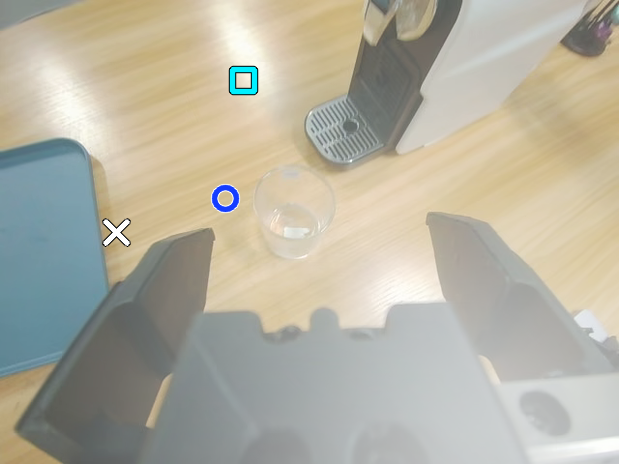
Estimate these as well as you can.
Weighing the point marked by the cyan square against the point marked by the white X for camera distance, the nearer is the point marked by the white X.
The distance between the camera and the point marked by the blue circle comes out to 32.5 cm.
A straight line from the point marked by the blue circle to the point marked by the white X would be 11.7 cm long.
